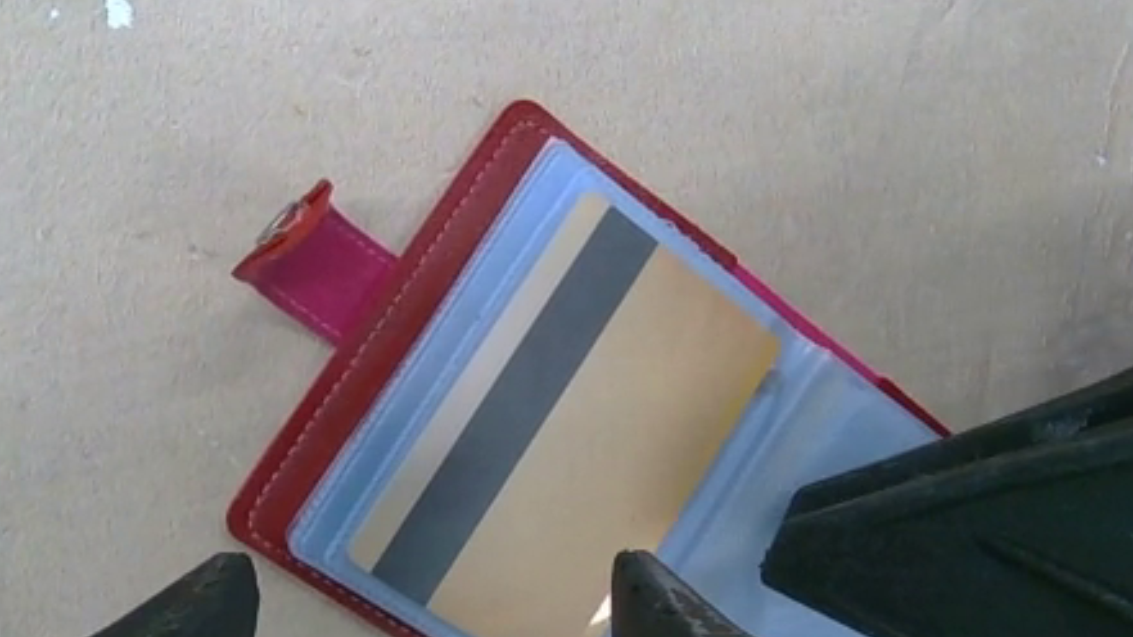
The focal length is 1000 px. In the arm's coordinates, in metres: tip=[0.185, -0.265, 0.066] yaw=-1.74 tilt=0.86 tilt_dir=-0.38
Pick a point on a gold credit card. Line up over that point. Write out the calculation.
Gold credit card: pixel (594, 404)
Going straight down, the gripper lands at: (386, 539)
Error right in the image ≈ 0.041 m
Error up in the image ≈ 0.026 m
Image right, in the arm's axes = (cos(yaw), sin(yaw)) = (cos(-1.74), sin(-1.74)) = (-0.168, -0.986)
Image up, in the arm's axes = (-sin(yaw), cos(yaw)) = (0.986, -0.168)
Move = error right × image right + error up × image up = 0.041 × (-0.168, -0.986) + 0.026 × (0.986, -0.168) = (0.019, -0.045) m
New position = tip + move = (0.185, -0.265) + (0.019, -0.045) = (0.204, -0.310) m
Length of the move = √(0.019² + (-0.045)²) = 0.049 m
Lined up already (within 0.02 m)? 0.049 ≥ 0.02, so no
